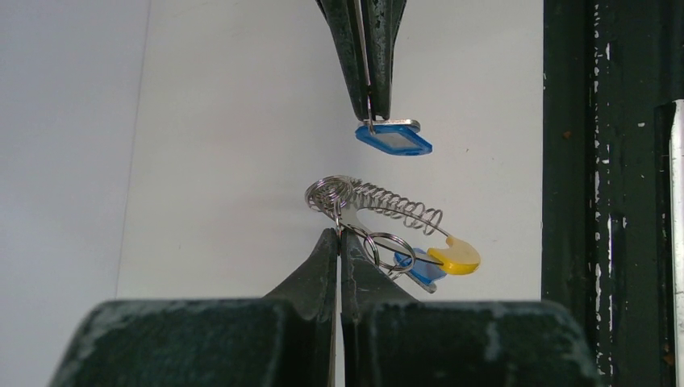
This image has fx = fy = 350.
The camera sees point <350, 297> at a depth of 78 mm.
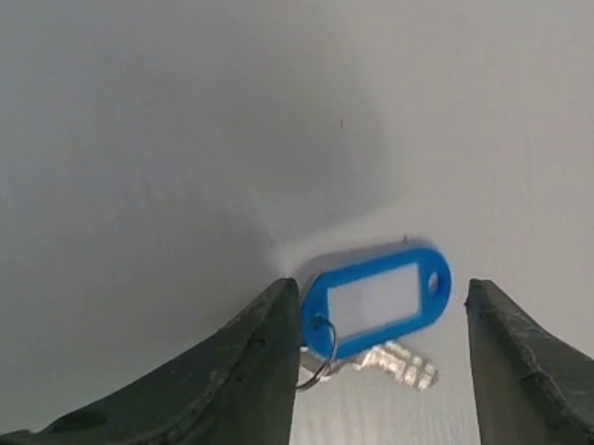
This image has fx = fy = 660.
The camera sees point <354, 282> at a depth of 164 mm.
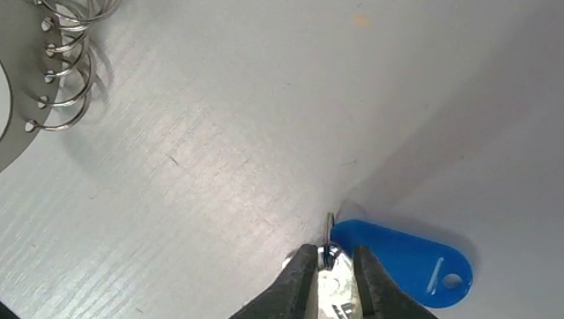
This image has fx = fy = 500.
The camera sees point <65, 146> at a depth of 170 mm.
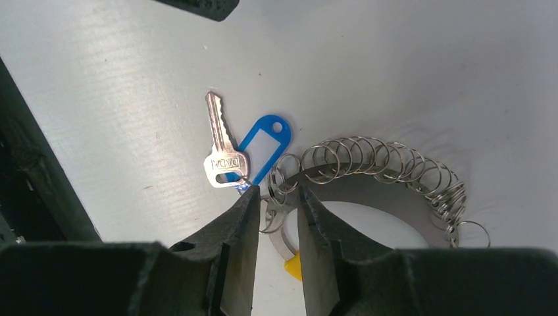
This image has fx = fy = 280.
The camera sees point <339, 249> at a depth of 70 mm.
